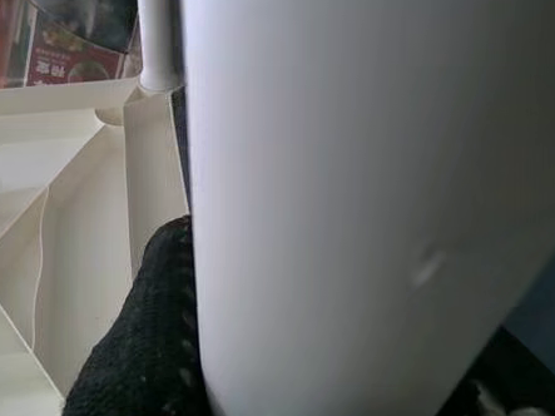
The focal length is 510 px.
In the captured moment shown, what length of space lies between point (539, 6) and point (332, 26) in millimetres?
16

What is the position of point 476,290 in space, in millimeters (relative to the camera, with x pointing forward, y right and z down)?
(59, 23, 9)

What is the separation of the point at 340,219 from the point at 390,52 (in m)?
0.018

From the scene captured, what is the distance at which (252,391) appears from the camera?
5.8 centimetres

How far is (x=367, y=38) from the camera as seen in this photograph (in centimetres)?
4.4

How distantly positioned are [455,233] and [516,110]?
0.014 metres

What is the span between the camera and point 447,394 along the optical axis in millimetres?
63

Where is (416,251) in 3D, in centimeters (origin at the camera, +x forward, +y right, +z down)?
(5.4, 1.5, 0.5)

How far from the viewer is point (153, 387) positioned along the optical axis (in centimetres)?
5.7

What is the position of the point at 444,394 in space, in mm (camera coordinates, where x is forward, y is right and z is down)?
(62, 20, 22)

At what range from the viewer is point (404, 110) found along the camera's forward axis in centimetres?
4.7

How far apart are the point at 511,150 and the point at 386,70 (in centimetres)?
1.5

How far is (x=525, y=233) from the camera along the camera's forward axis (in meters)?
0.055

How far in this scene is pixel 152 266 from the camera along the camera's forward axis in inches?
2.85

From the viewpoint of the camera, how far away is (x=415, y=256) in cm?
5.5

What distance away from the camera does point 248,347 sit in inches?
2.25

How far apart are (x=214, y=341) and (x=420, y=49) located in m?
0.038
